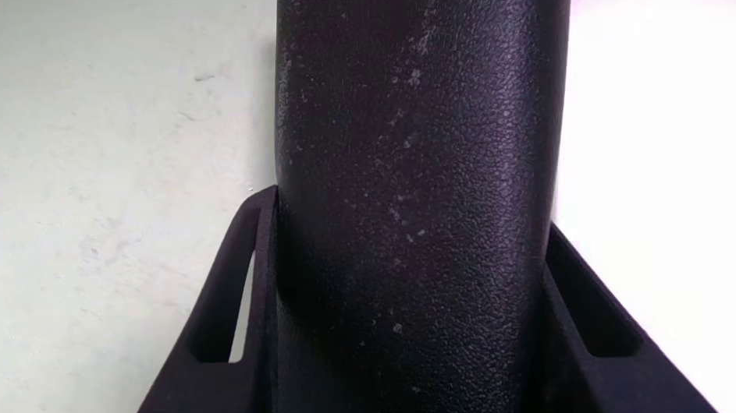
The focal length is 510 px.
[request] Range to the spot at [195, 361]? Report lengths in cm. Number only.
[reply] 8.5
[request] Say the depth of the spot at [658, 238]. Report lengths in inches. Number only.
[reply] 6.3
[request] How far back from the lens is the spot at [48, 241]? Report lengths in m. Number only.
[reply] 0.171
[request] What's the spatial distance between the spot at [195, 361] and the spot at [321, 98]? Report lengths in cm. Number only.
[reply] 6.2
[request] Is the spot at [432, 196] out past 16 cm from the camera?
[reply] nope
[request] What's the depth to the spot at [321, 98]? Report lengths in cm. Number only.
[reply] 11.4
